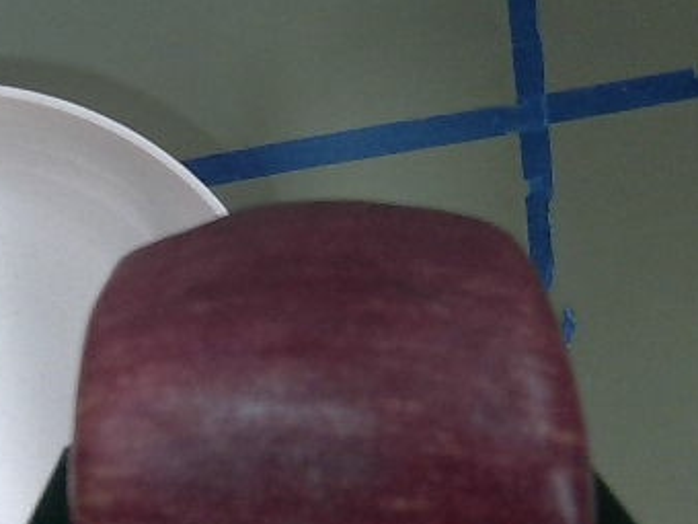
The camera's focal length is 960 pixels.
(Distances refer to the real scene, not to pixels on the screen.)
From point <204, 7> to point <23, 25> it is 55 millimetres.
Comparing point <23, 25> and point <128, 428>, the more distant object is point <23, 25>.
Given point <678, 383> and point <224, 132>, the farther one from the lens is point <678, 383>.
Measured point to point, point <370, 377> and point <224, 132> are 198 millimetres apart.
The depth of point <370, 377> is 116 millimetres.
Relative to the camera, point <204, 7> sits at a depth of 292 millimetres.
